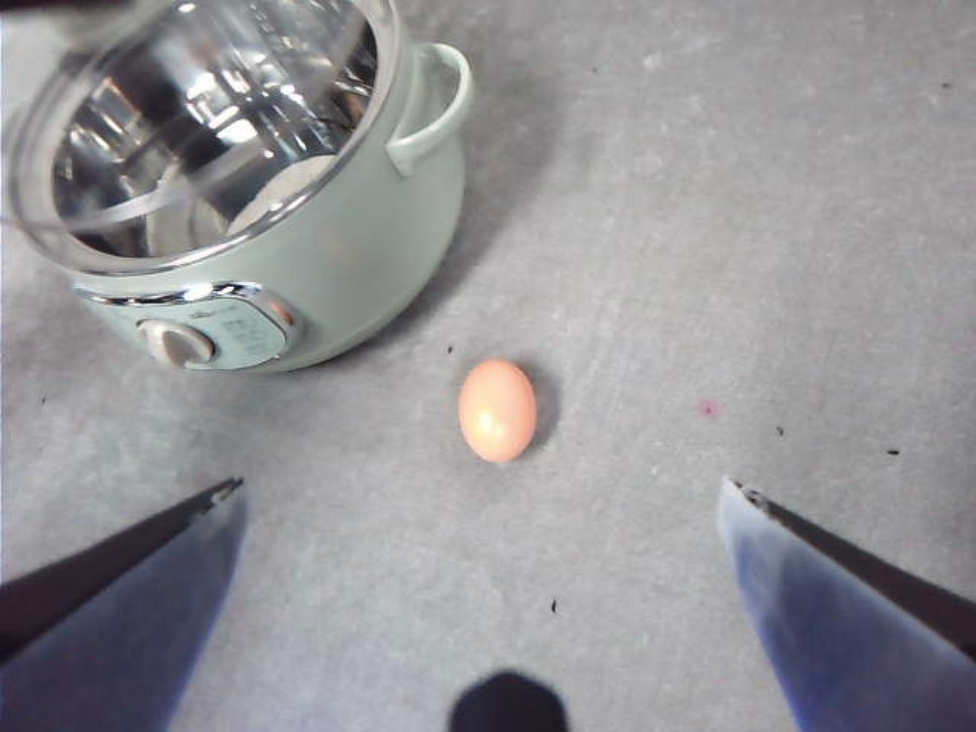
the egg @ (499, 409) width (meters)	0.043
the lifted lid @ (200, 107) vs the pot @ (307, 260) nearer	pot
